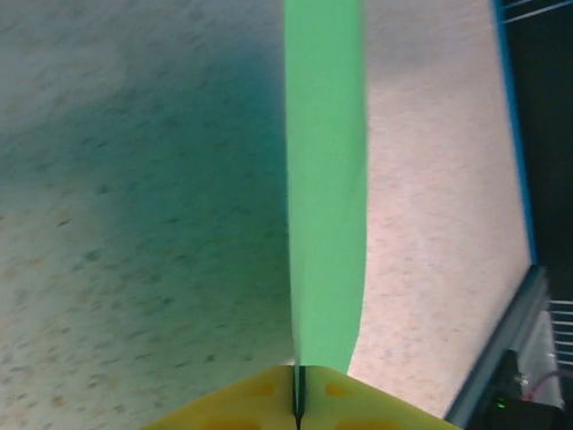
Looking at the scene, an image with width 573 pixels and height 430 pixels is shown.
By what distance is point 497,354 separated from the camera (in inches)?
19.69

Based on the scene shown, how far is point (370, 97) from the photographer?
330mm

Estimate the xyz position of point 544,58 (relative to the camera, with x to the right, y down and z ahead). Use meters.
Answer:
(0.355, -0.215, 0.612)

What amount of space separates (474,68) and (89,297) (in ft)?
1.578

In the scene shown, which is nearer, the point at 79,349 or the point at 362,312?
the point at 79,349

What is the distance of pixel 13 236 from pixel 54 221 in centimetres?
1.4

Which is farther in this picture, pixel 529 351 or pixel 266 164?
pixel 529 351

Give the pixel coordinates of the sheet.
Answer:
(324, 157)

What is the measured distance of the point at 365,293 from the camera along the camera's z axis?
0.310 m

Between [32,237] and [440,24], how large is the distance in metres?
0.418

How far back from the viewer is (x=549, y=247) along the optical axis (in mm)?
681

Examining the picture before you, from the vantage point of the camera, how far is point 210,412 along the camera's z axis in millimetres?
70

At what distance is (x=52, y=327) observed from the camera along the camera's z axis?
0.521 ft

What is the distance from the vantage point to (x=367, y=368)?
12.10 inches

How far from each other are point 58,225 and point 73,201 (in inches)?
0.42

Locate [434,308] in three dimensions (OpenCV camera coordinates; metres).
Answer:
(0.131, 0.082, 0.392)

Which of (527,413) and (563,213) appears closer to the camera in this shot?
(527,413)

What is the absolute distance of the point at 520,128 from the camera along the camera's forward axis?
65.7cm
